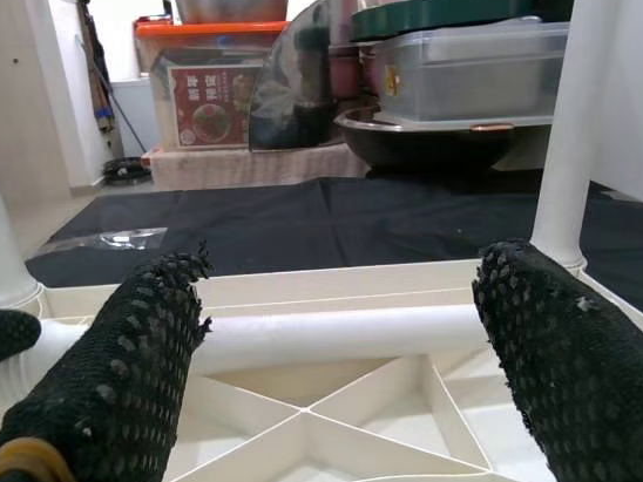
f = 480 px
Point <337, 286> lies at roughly 39.0 cm from the camera.
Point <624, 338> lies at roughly 6.9 cm from the camera.
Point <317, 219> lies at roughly 59.8 cm from the camera.
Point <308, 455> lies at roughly 24.2 cm from the camera.
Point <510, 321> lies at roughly 8.9 cm from the camera.
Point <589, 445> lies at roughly 6.8 cm from the camera.
